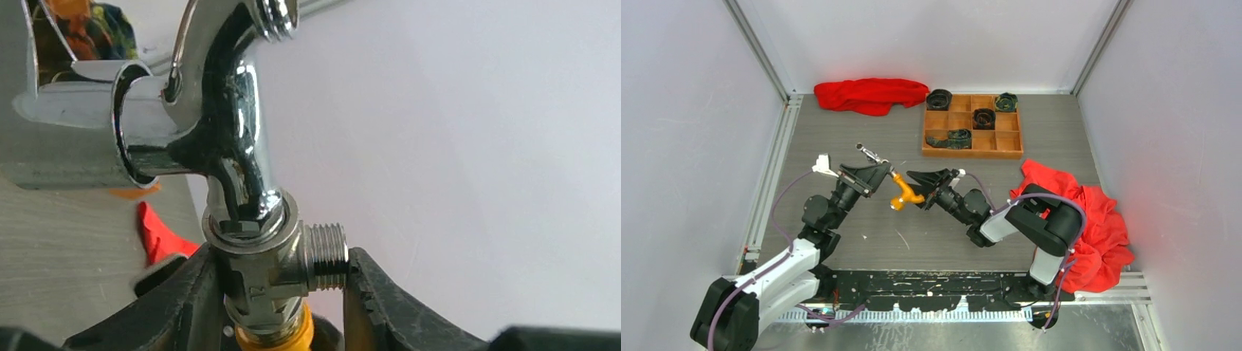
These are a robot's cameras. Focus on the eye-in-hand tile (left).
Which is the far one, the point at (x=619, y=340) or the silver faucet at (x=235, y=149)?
The silver faucet at (x=235, y=149)
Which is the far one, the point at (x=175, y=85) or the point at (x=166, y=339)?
The point at (x=175, y=85)
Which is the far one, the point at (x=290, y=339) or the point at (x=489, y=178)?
The point at (x=489, y=178)
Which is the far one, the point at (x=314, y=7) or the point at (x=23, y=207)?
The point at (x=314, y=7)
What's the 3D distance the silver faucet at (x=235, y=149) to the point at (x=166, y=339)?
About 4.8 cm
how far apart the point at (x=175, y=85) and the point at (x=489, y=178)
About 80.8 cm
